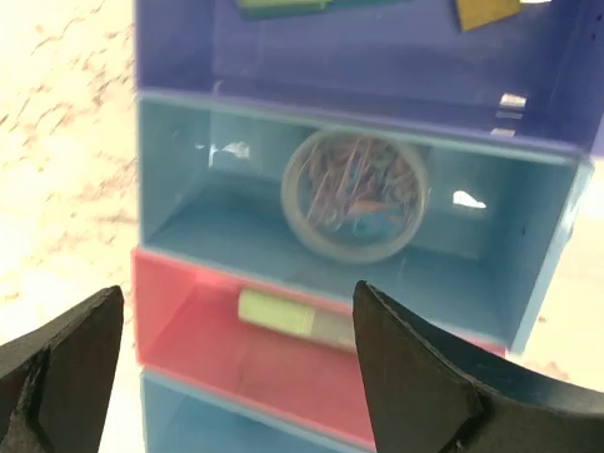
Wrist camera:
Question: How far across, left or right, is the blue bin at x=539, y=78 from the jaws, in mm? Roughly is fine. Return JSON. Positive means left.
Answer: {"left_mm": -128}

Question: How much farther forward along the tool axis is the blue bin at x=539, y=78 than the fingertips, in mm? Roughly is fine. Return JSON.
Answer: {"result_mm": 102}

